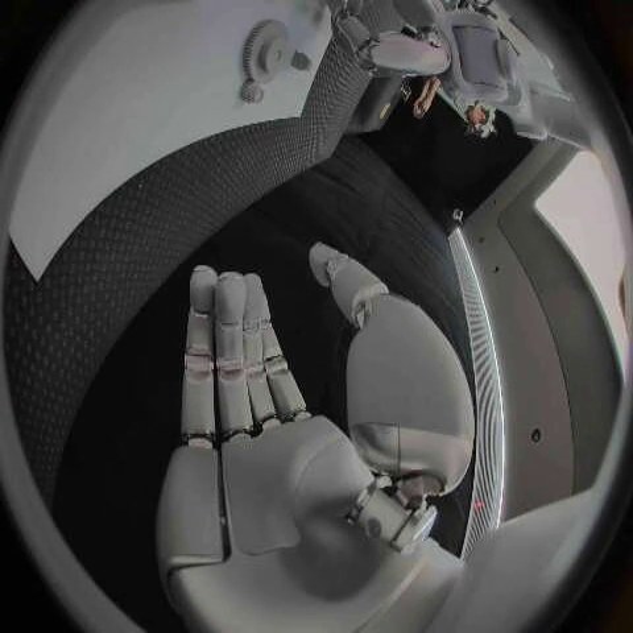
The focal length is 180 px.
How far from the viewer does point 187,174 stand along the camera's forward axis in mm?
142

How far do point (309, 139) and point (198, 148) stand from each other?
325 mm

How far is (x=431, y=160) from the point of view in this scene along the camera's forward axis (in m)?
1.738

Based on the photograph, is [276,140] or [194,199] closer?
[194,199]

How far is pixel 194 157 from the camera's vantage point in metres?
0.136

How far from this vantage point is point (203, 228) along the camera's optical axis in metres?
0.227

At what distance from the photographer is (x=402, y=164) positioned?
1.914 metres

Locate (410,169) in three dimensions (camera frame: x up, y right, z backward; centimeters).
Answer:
(161.8, 136.4, -190.0)

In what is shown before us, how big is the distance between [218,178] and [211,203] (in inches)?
1.26

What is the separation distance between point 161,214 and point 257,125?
161 mm

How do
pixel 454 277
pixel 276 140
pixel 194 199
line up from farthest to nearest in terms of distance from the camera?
pixel 454 277, pixel 276 140, pixel 194 199

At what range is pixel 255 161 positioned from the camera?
0.241 m

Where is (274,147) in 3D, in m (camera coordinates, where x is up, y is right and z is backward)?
(0.245, -0.066, -0.261)

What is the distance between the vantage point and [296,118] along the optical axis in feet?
0.814

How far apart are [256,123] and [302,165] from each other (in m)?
0.286

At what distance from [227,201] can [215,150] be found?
0.293 ft

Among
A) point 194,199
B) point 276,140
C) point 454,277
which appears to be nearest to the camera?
point 194,199

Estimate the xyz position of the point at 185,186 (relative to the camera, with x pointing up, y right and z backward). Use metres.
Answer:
(0.116, -0.141, -0.148)

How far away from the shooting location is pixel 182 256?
21.3cm

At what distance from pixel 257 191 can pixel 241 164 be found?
0.329 feet

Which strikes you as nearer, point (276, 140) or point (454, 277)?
point (276, 140)

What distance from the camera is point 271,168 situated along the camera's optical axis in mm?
298

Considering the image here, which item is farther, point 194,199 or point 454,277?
point 454,277
